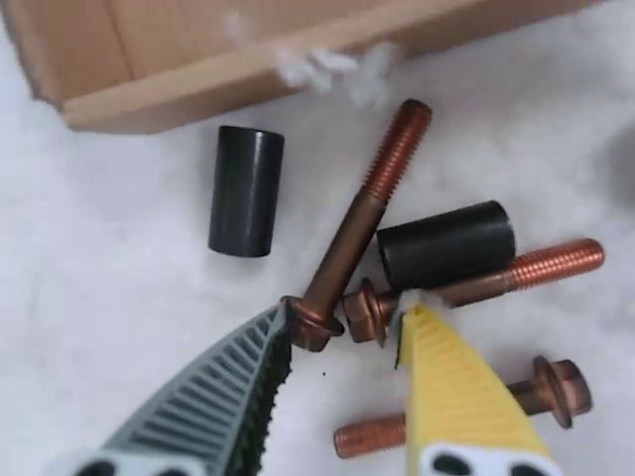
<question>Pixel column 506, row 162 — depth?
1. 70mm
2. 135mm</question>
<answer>2</answer>
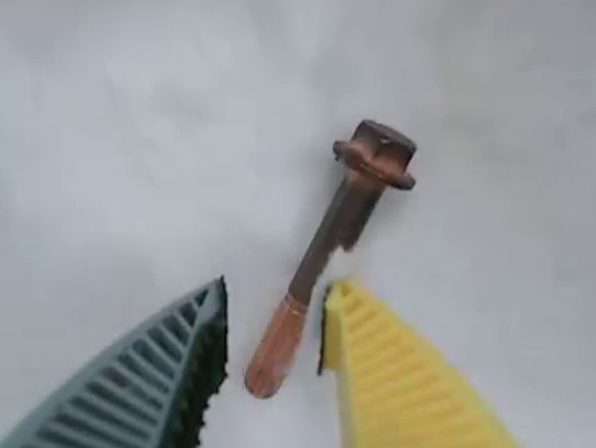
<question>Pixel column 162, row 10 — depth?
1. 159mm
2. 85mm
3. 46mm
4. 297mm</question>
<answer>1</answer>
